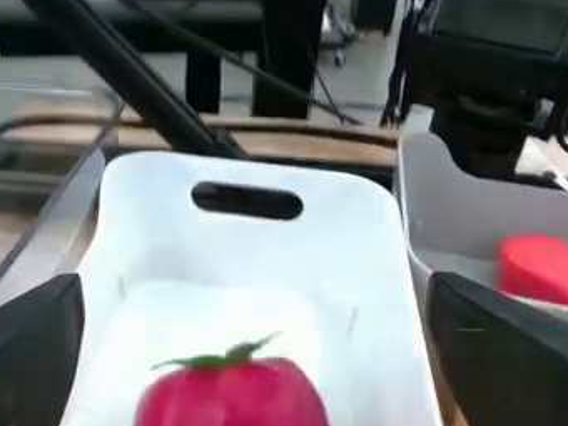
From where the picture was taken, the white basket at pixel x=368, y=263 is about 10.7 inches away.
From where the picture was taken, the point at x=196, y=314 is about 11.4 inches away.
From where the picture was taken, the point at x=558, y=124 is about 12.8 inches away.
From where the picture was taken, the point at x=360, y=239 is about 10.9 inches away.
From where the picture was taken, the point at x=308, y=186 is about 11.2 inches away.
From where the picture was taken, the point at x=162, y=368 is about 9.9 inches away.
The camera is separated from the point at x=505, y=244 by 13.4 inches.
